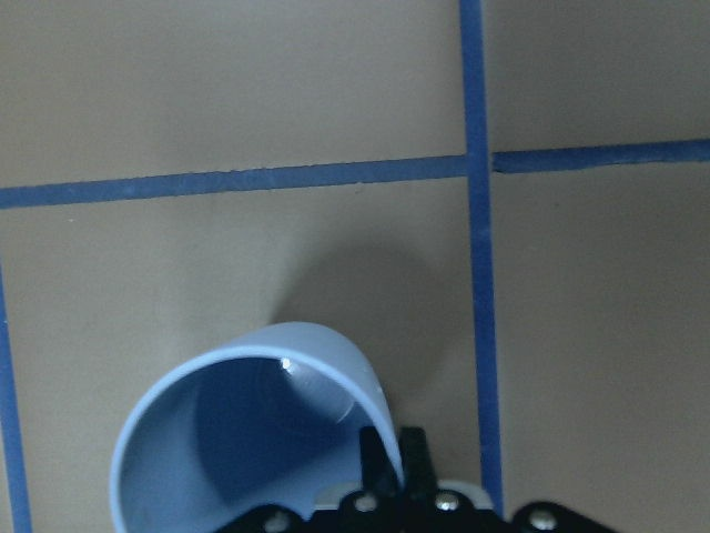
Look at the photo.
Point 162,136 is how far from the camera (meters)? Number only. 0.243
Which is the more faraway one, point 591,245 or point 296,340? point 591,245
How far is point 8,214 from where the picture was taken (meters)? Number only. 0.249
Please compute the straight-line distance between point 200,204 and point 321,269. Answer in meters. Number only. 0.065
